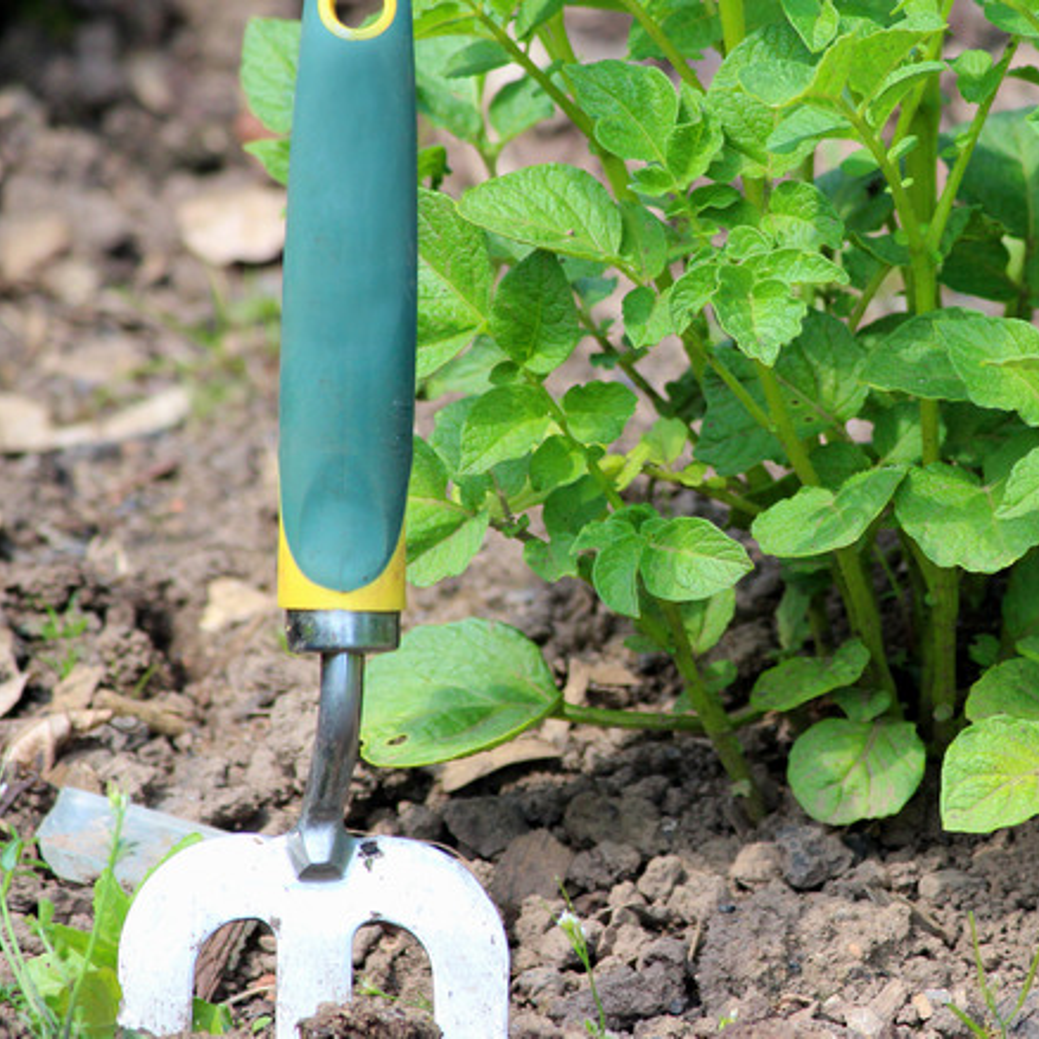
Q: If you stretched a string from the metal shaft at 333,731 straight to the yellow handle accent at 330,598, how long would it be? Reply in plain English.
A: Taking depth into account, the metal shaft at 333,731 and the yellow handle accent at 330,598 are 3.4 cm apart.
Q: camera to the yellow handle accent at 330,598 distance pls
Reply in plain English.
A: The photo places the yellow handle accent at 330,598 at a depth of 57.1 cm.
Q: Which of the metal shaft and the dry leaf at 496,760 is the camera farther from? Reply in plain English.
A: In terms of distance to the camera, between the metal shaft and the dry leaf at 496,760 the larger belongs to the dry leaf.
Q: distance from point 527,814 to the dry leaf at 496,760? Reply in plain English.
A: The distance of point 527,814 from the dry leaf at 496,760 is about 2.3 cm.
